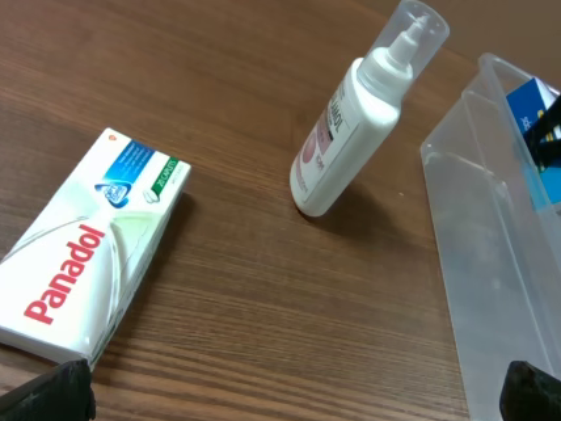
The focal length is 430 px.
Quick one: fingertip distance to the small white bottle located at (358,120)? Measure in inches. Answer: Close to 6.7 inches.
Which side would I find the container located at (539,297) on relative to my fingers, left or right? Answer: Right for the container located at (539,297).
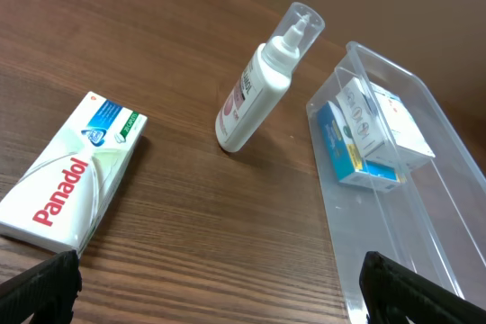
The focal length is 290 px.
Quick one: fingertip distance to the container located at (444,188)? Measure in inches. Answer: Close to 13.0 inches.
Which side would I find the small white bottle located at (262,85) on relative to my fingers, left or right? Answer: Right for the small white bottle located at (262,85).
